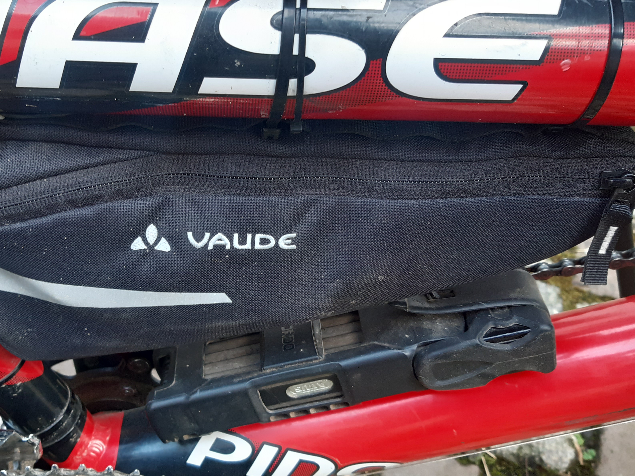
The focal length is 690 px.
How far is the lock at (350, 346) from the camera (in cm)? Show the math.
Endpoints: (147, 402), (548, 316)
True span ≈ 21.2 cm
Span in the image = √((548 - 147)² + (402 - 316)²) = 410 px
Distance = focal length × true span / span in the image = 690 × 21.2 / 410 = 35.7 cm
